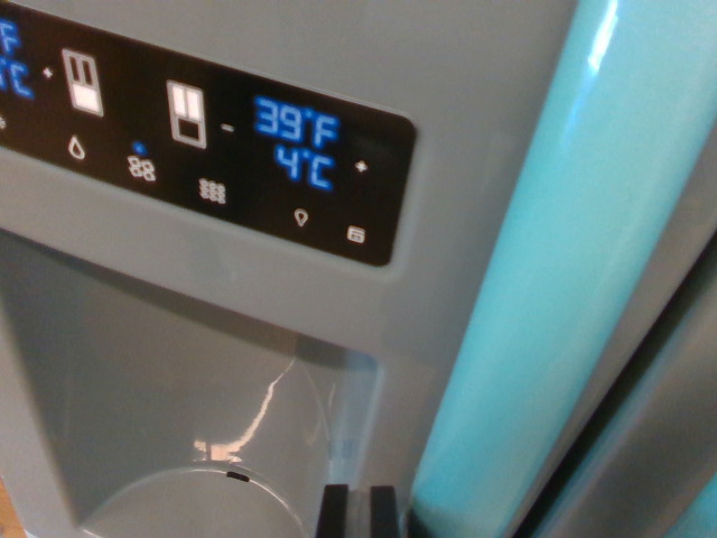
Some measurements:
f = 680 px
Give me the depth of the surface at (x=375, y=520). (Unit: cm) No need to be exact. 13 cm
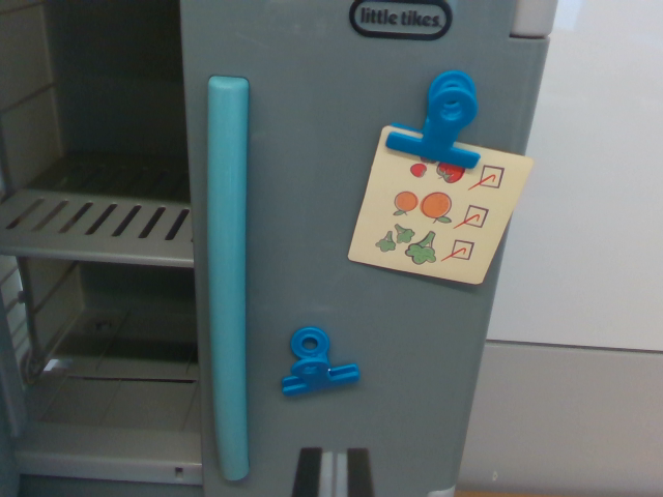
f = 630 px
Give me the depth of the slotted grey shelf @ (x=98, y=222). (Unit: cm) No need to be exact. 47 cm
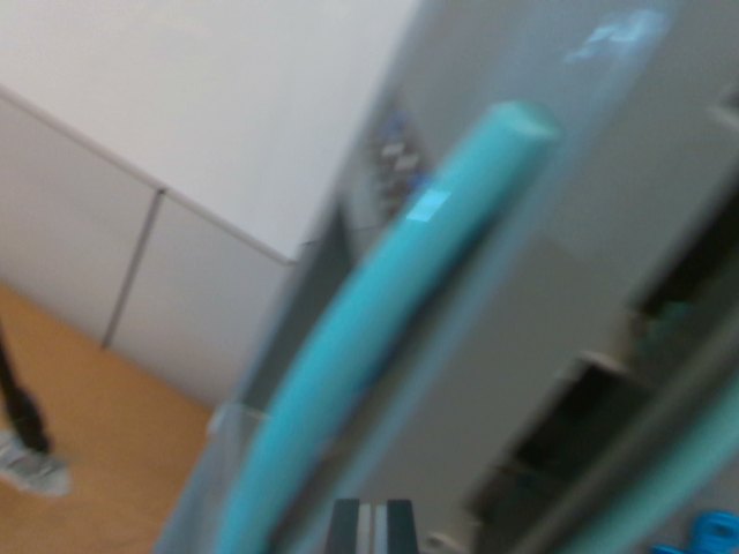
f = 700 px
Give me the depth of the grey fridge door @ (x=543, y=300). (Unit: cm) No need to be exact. 21 cm
